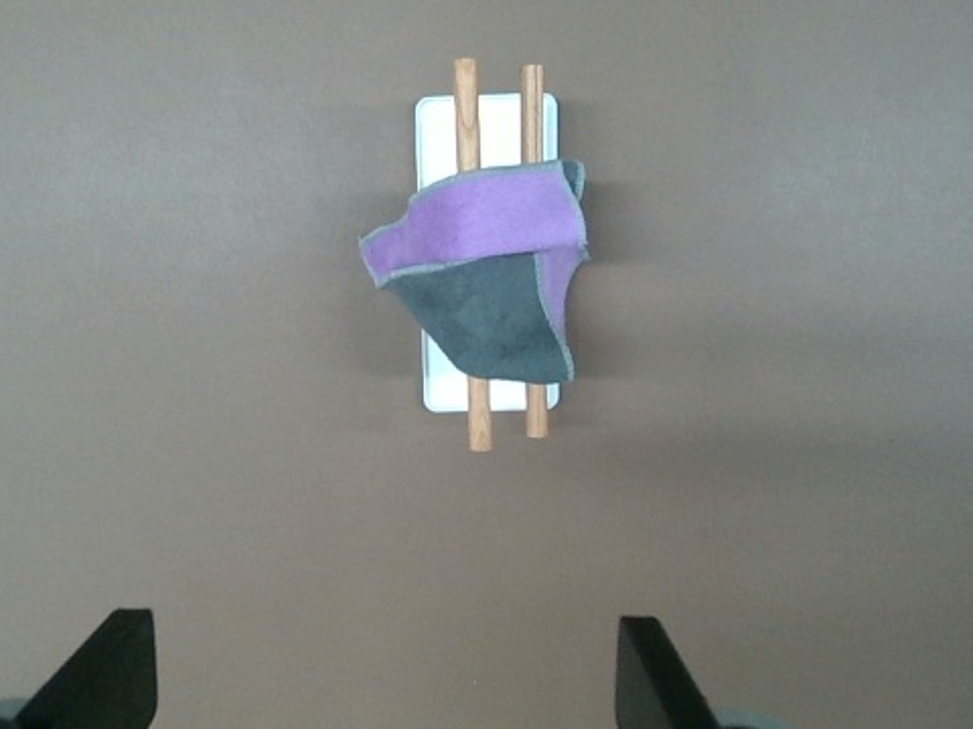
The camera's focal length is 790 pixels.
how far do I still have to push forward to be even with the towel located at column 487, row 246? 31.6 centimetres.
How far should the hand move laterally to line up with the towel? Right 3.9 centimetres.
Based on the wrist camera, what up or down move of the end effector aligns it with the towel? Up 10.6 centimetres.
